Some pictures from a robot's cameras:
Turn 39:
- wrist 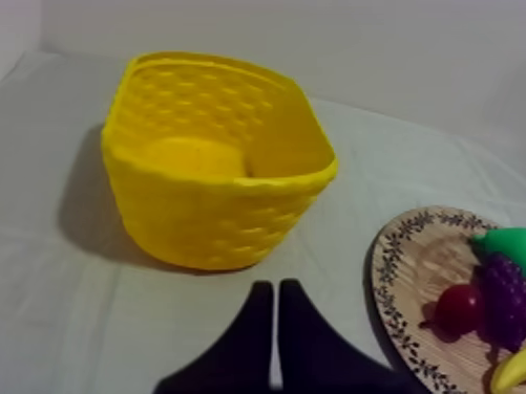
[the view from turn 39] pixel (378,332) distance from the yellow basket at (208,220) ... 18 centimetres
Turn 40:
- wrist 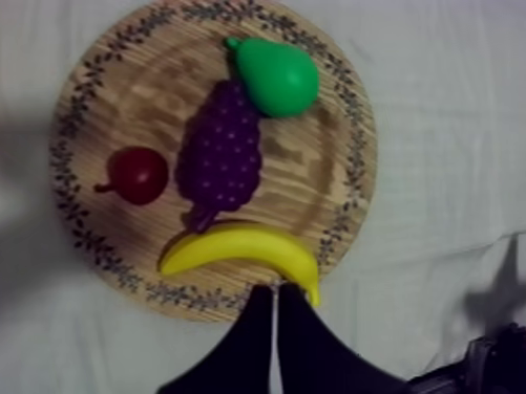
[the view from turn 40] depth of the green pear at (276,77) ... 34 centimetres
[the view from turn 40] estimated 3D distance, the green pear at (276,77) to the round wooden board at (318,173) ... 12 centimetres
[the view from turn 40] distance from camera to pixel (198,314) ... 38 centimetres
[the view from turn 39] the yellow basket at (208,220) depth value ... 30 centimetres
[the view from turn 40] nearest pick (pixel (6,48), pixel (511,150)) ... Pixel (6,48)
